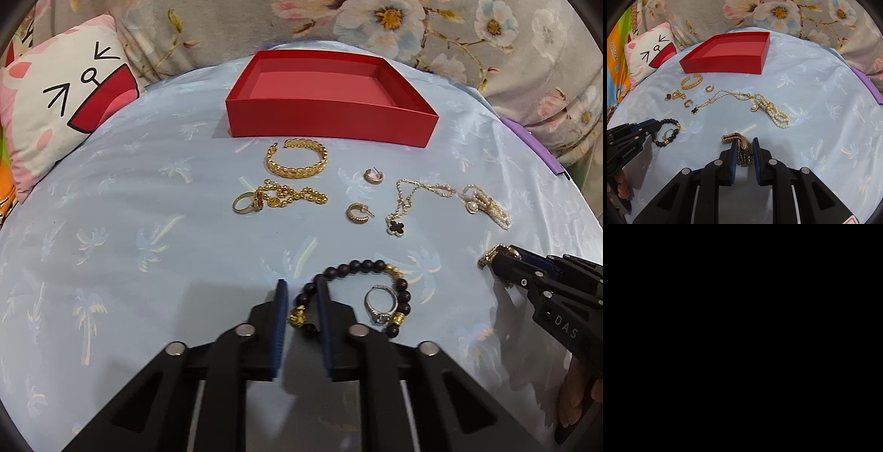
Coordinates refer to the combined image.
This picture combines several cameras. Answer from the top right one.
Of the two, the gold watch @ [743, 148] and the point at [762, 161], which one is farther back? gold watch @ [743, 148]
Less than 4cm from the camera: is that where the point at [823, 175] is? no
Find the distance between the point at [690, 58] and the camera. Give it in centimetres. A rough figure will do. 28
Tell me: the point at [724, 32] or the point at [829, 160], which is nearer the camera? point at [829, 160]
does the camera sit more than 68cm from the point at [749, 46] no
Camera-to-point at [731, 168] range (centimetres)? A rough figure will do. 7
